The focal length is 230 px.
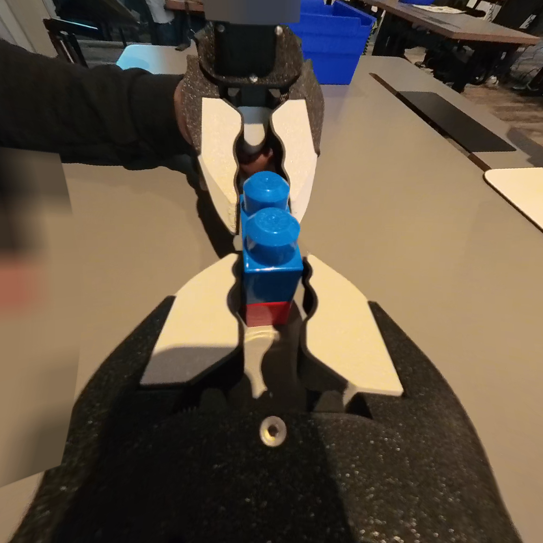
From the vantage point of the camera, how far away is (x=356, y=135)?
37.7cm

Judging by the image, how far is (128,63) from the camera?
0.483m

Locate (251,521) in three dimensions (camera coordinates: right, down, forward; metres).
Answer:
(-0.003, 0.041, 0.038)

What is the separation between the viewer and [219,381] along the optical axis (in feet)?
0.231

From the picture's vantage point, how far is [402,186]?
30.3cm

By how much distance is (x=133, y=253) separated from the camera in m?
0.209

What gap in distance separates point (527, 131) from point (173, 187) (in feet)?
12.765

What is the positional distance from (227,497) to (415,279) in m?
0.231

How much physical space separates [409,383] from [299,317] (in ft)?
0.412

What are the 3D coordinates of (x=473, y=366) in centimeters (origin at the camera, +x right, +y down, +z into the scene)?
(15.4, 7.2, 17.4)

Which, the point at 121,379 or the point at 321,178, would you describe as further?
the point at 321,178

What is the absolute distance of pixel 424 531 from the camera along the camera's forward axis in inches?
1.45

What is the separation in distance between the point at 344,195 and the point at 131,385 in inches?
11.25

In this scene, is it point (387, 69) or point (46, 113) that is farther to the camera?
point (387, 69)

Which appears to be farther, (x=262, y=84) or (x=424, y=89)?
(x=424, y=89)

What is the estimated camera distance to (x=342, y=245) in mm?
235

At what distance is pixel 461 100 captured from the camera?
1.672ft

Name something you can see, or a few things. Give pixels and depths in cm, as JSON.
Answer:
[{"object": "red block", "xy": [267, 314], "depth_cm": 16.0}, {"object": "white tabletop", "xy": [523, 194], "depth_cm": 30.5}, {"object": "blue block", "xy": [271, 249], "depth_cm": 11.1}, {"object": "black strip", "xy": [455, 123], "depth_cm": 43.3}]
